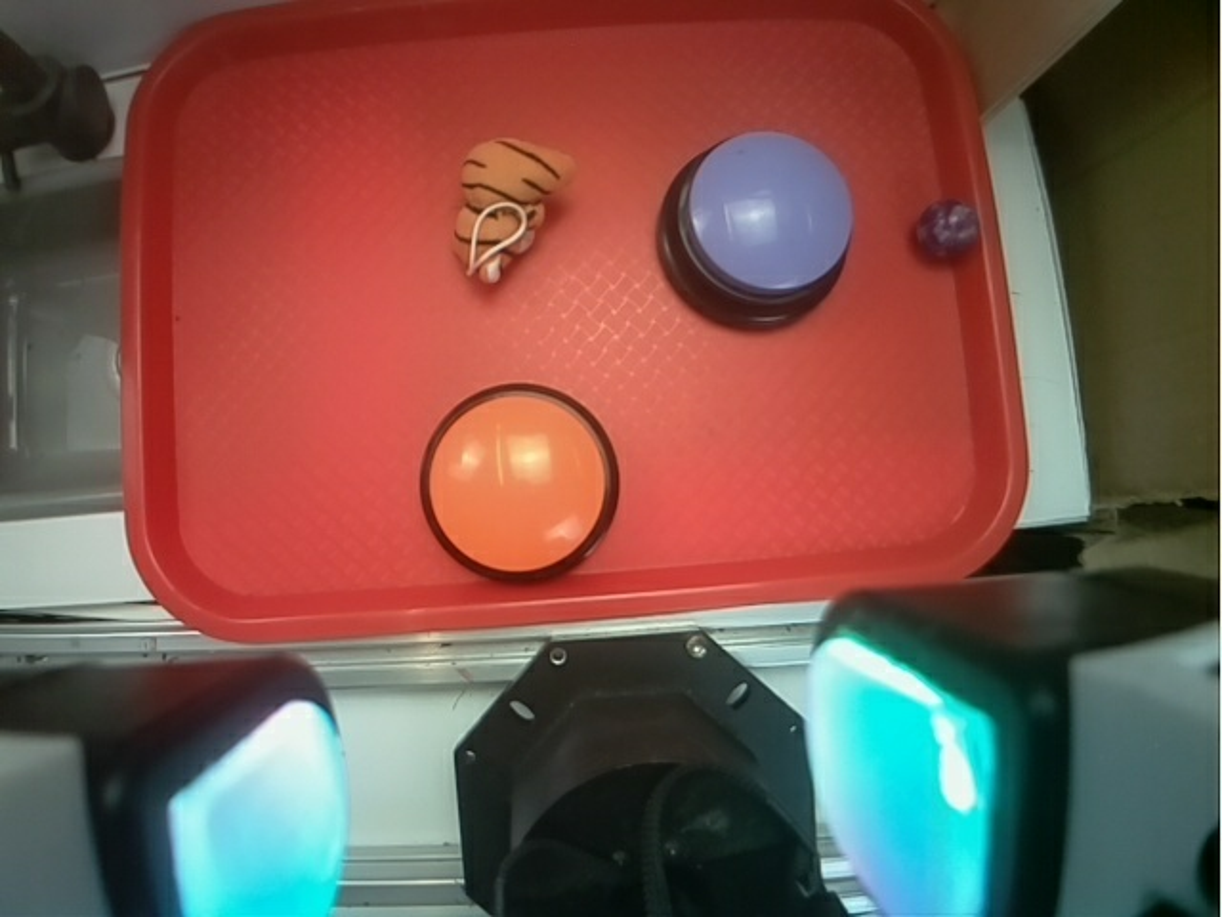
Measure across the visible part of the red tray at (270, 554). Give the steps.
True size: about 40.3 cm
Edge pixels: (123, 329), (1002, 283)
Apparent size = sqrt((1002 - 123)^2 + (329 - 283)^2) = 880 px
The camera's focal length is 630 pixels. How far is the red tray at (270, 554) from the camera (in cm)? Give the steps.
Distance = focal length * true size / apparent size = 630 * 40.3 / 880 = 28.9 cm
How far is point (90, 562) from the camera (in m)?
0.28
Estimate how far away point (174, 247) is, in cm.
28.2
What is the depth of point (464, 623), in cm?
26.9
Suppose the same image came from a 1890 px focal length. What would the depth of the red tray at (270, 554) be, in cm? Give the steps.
Distance = focal length * true size / apparent size = 1890 * 40.3 / 880 = 86.6 cm
